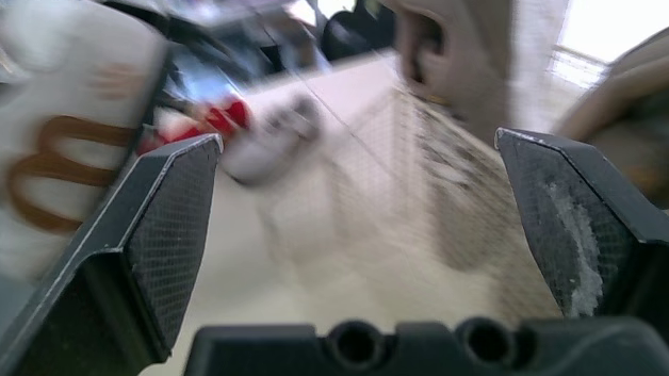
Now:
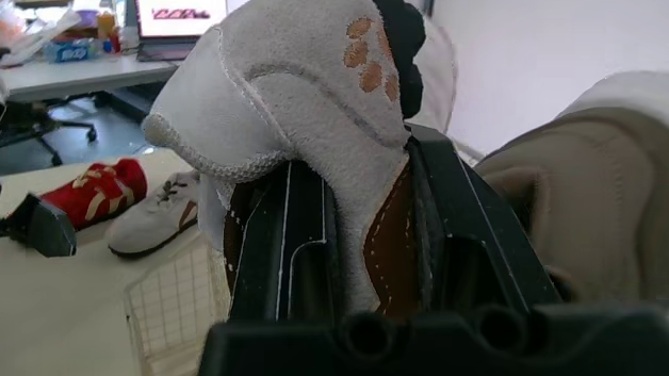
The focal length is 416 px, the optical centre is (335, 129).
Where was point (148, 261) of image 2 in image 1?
[265, 188]
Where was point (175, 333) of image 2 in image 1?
[303, 244]
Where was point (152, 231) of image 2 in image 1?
[266, 159]
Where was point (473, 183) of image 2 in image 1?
on the gripper
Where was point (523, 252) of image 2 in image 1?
on the gripper
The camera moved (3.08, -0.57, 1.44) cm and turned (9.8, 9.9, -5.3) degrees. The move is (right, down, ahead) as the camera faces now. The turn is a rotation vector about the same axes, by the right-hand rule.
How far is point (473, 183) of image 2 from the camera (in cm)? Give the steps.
In image 1: it moves with the camera, so can't triangulate
Depth by eye ≈ 7.1 cm
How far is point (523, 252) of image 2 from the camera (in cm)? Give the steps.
In image 1: it moves with the camera, so can't triangulate
Depth by eye ≈ 6.4 cm
